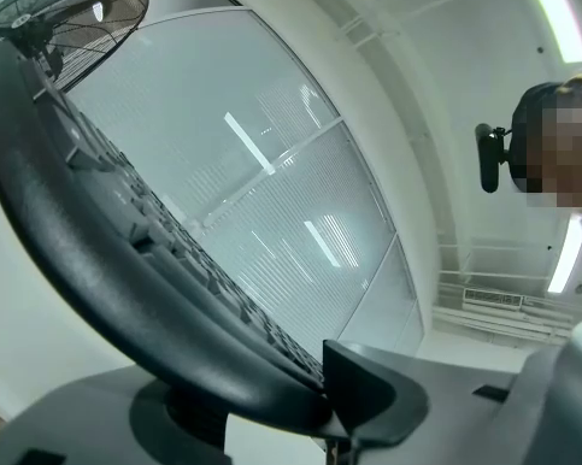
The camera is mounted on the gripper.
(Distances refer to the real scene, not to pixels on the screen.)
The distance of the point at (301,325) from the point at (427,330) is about 270.4 centimetres.
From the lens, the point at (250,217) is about 78.2 centimetres away.
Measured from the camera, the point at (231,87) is 74.6 centimetres away.
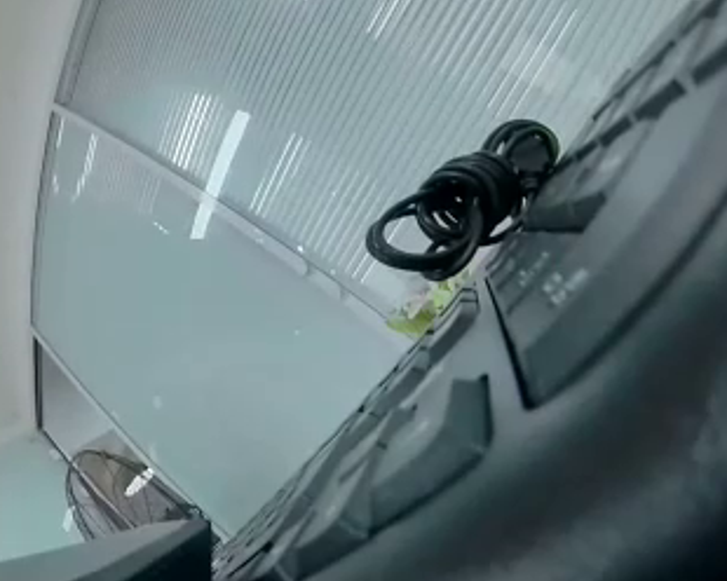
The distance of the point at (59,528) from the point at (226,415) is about 147.4 centimetres.
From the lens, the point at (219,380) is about 92.6 centimetres away.
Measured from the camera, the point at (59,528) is 116.6 centimetres away.
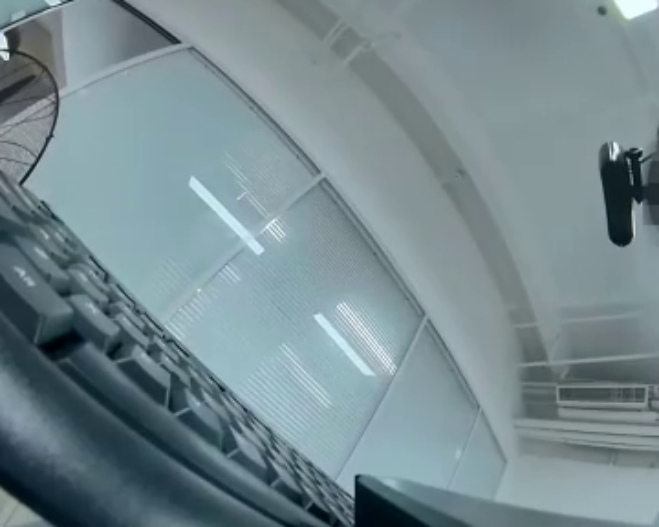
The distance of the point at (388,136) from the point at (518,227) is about 115.6 centimetres.
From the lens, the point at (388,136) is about 202.6 centimetres away.
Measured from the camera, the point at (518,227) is 201.9 centimetres away.
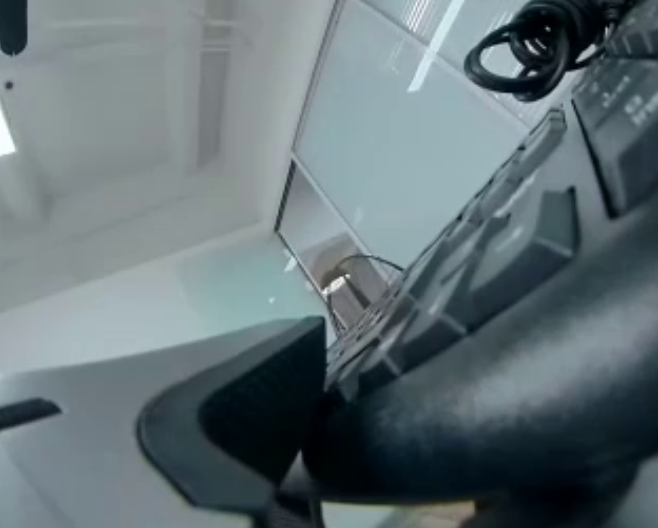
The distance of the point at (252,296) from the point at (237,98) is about 149.5 centimetres.
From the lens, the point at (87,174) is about 234.7 centimetres away.
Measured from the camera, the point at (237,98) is 224.7 centimetres away.
